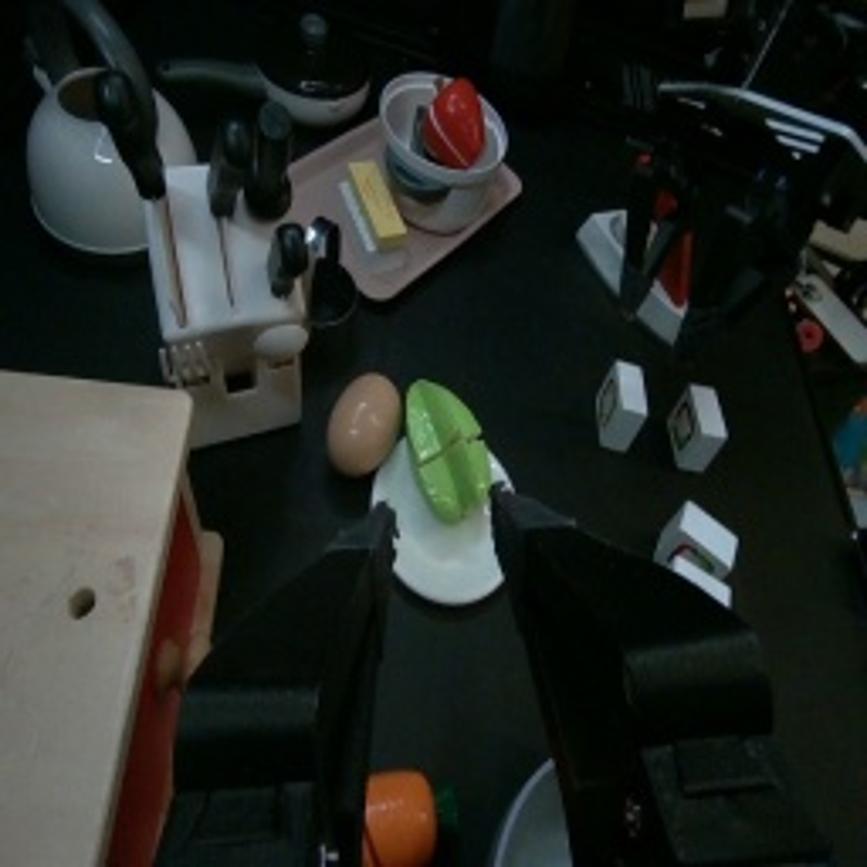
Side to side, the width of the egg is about 4 cm.
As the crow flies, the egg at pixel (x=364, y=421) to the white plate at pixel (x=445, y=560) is 8 cm.
